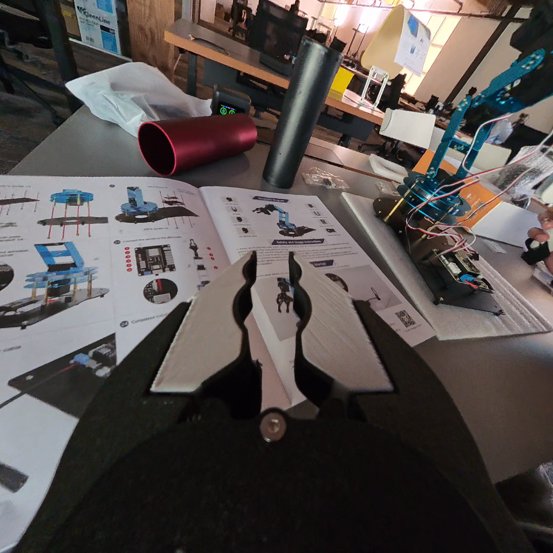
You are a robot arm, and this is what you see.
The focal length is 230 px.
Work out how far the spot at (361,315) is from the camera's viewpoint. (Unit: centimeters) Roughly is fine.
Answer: 9 cm
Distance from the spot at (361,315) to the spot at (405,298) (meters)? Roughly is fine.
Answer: 0.26 m
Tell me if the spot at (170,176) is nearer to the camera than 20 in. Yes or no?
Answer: yes
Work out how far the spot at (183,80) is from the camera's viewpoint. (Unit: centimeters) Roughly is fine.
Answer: 299 cm
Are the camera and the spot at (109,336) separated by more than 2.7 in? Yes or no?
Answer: yes
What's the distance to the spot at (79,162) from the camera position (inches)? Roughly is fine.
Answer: 11 in
